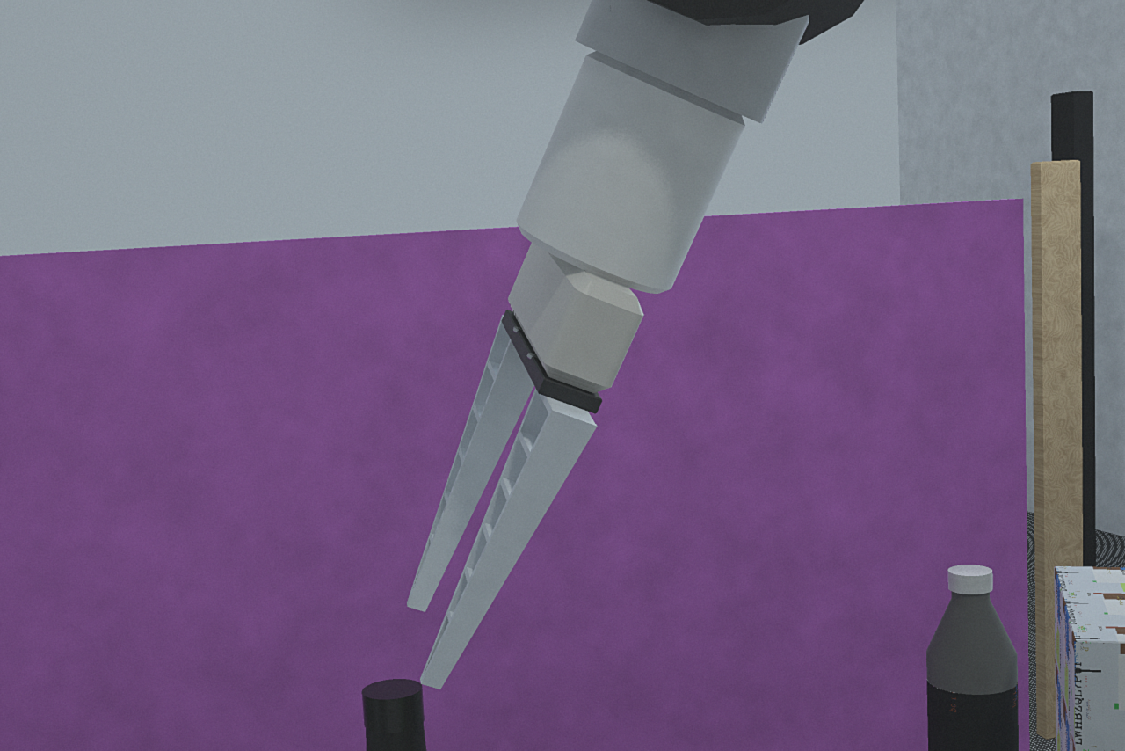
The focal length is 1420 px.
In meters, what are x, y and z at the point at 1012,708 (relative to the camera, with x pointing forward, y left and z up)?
(0.986, -0.312, -0.230)

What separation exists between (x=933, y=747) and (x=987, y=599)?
11.2 centimetres

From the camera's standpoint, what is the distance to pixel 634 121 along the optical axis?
0.49 meters

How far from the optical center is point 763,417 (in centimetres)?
126.1

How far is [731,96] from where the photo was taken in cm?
48.7

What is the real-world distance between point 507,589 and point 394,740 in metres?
0.51

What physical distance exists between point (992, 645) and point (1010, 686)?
32 millimetres

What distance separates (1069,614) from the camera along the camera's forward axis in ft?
2.70

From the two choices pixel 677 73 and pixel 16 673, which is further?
pixel 16 673

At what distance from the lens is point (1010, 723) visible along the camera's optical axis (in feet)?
3.23

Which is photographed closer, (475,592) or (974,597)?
(475,592)

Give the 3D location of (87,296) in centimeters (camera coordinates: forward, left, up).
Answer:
(108.4, 36.2, 6.0)

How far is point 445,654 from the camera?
1.743ft

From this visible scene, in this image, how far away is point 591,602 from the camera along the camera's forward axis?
1.23 meters

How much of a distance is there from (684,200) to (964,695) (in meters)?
0.60

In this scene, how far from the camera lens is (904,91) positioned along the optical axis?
19.582 ft

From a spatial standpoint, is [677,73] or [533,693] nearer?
[677,73]

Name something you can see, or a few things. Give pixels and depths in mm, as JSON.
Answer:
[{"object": "bottle", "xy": [971, 671], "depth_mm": 974}]
